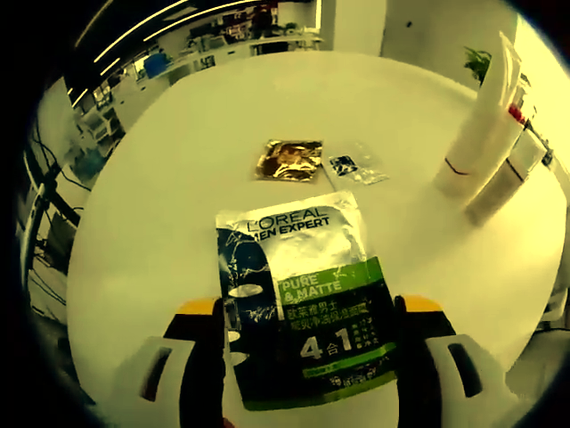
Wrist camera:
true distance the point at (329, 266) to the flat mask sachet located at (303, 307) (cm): 3.5
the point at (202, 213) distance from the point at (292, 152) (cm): 11.3
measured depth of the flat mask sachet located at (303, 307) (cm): 11.7
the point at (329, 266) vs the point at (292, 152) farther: point at (292, 152)
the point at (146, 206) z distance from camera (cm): 16.7
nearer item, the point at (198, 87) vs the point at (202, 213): point at (202, 213)
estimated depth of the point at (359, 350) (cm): 9.9
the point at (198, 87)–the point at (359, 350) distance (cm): 67.1
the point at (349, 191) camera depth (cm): 16.8
